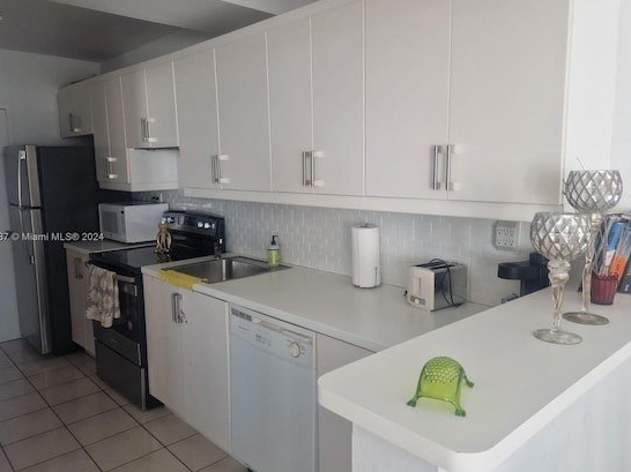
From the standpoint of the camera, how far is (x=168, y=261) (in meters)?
3.25

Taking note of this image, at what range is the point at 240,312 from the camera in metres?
2.25

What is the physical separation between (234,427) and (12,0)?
284 centimetres

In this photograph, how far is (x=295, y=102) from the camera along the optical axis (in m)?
2.25

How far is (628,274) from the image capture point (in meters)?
1.54

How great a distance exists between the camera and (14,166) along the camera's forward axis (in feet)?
12.9

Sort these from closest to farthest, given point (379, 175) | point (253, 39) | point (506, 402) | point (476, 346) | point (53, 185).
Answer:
point (506, 402), point (476, 346), point (379, 175), point (253, 39), point (53, 185)

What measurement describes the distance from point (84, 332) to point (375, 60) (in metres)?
3.16

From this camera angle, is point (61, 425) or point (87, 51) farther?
point (87, 51)

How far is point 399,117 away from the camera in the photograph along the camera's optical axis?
5.97ft

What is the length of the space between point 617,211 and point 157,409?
2.73 metres

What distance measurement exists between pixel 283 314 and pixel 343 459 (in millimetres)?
586

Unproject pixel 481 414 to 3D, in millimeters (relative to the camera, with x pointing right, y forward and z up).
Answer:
(295, 878, -318)

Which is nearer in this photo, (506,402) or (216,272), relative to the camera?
(506,402)

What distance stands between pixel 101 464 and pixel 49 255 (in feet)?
6.52

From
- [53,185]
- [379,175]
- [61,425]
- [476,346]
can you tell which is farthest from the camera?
[53,185]

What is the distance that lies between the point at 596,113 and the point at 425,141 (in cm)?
54

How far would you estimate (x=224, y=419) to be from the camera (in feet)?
8.06

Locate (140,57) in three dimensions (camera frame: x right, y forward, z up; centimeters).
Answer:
(-143, 412, 147)

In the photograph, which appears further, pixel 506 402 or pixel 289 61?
pixel 289 61

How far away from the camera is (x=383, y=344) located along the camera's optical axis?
1627 mm

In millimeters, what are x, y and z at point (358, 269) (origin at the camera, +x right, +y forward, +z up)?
(202, 2316, -156)

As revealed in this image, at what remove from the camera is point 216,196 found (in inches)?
112
